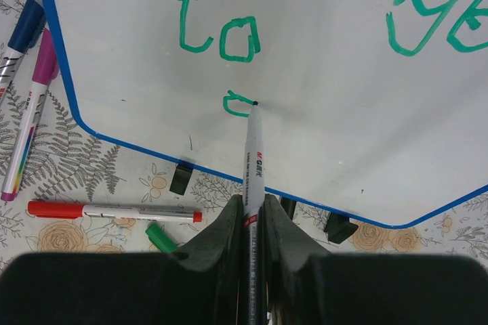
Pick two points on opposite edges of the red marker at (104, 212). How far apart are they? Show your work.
True size ≈ 14.1 cm
Endpoints: (27, 208), (201, 219)
Size in pixels = √((201 - 27)² + (219 - 208)²) = 174 px
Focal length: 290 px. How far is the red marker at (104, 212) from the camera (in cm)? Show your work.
Distance from the camera = focal length · true size / size in pixels = 290 · 14.1 / 174 = 23.5 cm
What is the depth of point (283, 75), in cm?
16.9
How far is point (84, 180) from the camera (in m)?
0.25
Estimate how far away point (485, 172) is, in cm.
19.4
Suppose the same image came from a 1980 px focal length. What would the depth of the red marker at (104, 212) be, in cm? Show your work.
Distance from the camera = focal length · true size / size in pixels = 1980 · 14.1 / 174 = 160.4 cm
